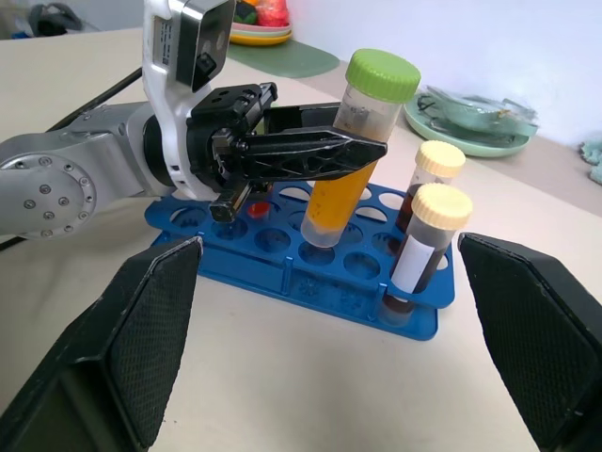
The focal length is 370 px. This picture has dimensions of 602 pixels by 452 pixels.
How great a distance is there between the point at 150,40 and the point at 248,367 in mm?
197

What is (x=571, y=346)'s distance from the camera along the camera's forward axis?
62 mm

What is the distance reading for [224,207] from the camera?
0.190 metres

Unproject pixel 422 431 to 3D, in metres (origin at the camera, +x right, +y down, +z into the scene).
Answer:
(0.075, 0.126, 0.230)

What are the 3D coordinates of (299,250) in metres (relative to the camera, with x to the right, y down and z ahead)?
(0.000, 0.018, 0.278)

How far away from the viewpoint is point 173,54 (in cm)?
17.8

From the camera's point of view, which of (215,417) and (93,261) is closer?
(215,417)

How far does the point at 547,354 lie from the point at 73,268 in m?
0.312

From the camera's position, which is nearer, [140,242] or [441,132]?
[140,242]

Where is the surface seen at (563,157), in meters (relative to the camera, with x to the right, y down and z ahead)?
(0.398, -0.105, 0.566)

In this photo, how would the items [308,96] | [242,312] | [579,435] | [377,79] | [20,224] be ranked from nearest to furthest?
[579,435]
[377,79]
[20,224]
[242,312]
[308,96]

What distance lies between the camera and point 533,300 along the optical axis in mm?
71

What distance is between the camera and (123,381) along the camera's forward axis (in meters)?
0.060

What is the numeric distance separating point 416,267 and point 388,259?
0.039 m

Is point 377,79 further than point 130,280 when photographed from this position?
Yes

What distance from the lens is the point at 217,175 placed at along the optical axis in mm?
211

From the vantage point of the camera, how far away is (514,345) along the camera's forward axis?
7.6 cm

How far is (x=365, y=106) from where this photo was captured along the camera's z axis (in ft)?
0.609

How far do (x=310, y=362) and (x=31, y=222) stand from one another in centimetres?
19.2

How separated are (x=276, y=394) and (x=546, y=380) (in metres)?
0.195

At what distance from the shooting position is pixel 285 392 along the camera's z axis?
237mm

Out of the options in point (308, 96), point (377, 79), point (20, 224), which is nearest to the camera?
point (377, 79)

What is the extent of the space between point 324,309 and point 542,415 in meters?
0.221
